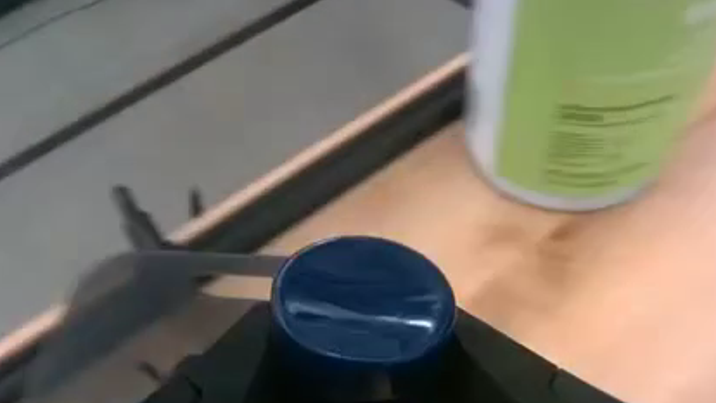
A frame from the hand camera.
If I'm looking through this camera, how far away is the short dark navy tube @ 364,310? 87 mm
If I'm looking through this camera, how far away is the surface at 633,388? 256 mm
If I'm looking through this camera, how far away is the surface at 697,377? 257 mm
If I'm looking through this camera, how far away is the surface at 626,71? 237 mm
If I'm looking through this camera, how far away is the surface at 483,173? 336 mm
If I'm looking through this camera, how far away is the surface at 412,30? 1748 mm
